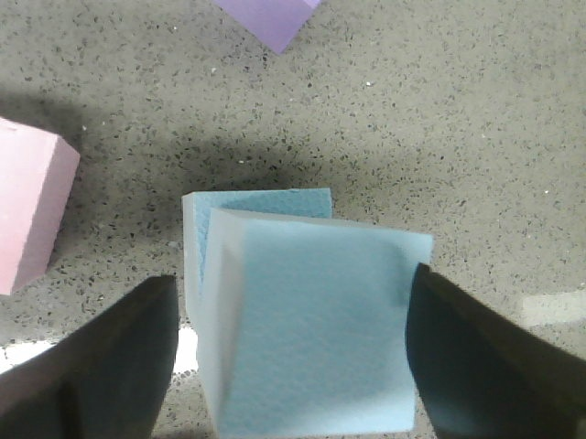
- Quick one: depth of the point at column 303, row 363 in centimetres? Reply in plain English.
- Somewhere near 12.4 centimetres.
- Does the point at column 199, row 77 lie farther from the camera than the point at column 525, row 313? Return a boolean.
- False
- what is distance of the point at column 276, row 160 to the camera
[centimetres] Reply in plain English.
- Maybe 25.1 centimetres.
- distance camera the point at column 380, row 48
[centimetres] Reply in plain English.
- The depth is 27.5 centimetres.
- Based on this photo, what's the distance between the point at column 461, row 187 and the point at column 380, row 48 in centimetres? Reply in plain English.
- Just about 10.2 centimetres.
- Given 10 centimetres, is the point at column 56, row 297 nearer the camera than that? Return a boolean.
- False
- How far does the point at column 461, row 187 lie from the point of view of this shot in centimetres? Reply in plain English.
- 28.9 centimetres or so.
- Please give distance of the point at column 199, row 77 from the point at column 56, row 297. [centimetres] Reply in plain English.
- Looks like 13.1 centimetres.
